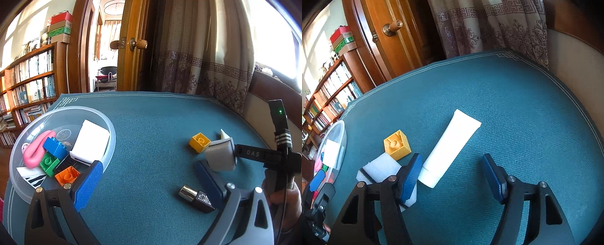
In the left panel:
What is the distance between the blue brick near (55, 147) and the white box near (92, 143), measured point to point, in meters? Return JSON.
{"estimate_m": 0.061}
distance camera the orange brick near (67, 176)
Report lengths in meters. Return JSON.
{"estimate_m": 0.112}
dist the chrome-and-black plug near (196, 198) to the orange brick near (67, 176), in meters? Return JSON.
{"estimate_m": 0.169}
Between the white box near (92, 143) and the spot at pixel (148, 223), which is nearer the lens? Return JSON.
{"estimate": "spot at pixel (148, 223)"}
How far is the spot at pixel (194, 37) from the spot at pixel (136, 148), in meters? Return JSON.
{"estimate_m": 0.639}
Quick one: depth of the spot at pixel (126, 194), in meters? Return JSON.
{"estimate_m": 0.135}
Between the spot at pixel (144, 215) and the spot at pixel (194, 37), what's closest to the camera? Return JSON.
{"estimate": "spot at pixel (144, 215)"}
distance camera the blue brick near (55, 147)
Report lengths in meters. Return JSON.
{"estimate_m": 0.124}
